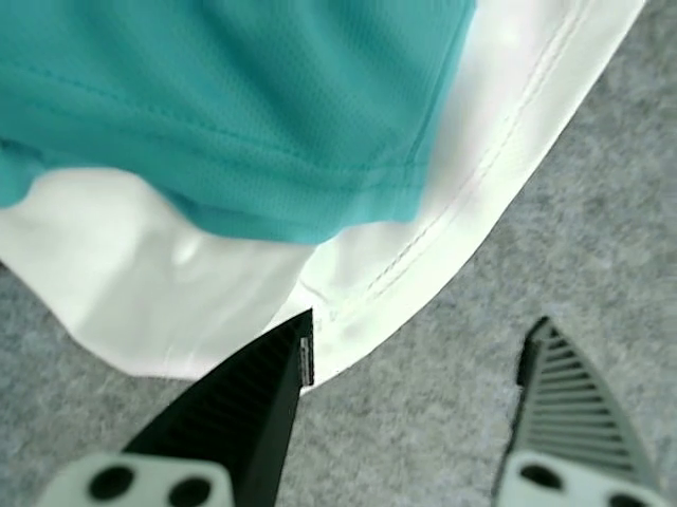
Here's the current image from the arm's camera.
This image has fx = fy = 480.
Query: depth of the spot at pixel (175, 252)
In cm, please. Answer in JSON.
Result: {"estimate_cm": 13.2}
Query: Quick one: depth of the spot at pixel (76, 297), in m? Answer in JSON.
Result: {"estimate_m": 0.137}
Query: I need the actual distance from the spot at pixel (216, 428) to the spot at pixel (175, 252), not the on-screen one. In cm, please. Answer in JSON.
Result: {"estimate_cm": 5.9}
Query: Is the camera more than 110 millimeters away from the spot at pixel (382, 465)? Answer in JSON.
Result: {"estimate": true}
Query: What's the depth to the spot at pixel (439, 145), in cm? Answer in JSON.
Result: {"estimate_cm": 12.9}
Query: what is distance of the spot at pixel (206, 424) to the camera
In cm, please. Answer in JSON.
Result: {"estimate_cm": 8.8}
